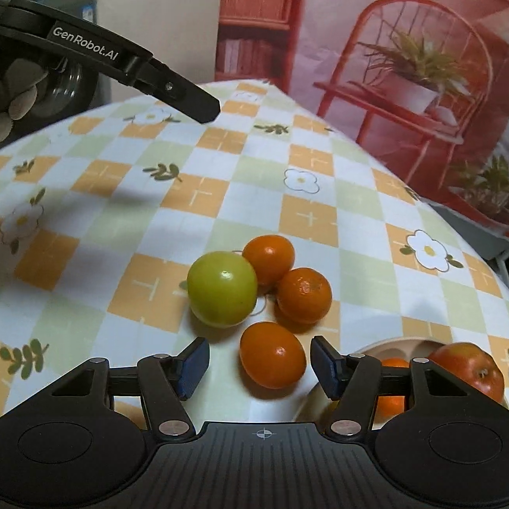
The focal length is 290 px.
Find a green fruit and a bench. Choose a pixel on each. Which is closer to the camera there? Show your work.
Green fruit: at (222, 288), depth ≈ 16.4 cm
Bench: at (78, 219), depth ≈ 23.0 cm
Compare the depths: 16.4 < 23.0
Closer to the camera: green fruit
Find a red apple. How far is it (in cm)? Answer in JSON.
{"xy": [469, 370], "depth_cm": 13.3}
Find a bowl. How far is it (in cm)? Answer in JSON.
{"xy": [391, 346], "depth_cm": 17.4}
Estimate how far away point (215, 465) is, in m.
0.047
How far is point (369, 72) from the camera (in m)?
0.583
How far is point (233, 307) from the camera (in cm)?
16.7
